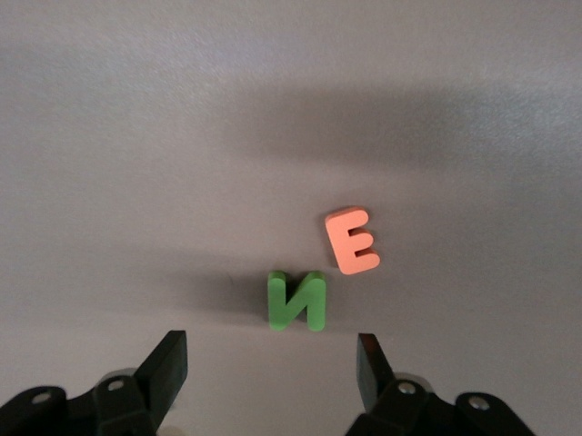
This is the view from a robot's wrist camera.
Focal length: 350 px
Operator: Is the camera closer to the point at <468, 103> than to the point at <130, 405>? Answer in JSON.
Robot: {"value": false}
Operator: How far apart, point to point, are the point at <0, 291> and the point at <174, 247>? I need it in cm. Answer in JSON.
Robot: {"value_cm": 10.5}
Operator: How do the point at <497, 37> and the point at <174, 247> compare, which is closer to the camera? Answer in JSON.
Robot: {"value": "point at <497, 37>"}
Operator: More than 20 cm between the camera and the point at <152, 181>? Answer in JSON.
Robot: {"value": false}
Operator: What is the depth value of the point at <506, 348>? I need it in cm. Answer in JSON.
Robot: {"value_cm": 20.1}
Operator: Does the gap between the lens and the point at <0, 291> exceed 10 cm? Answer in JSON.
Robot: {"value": true}
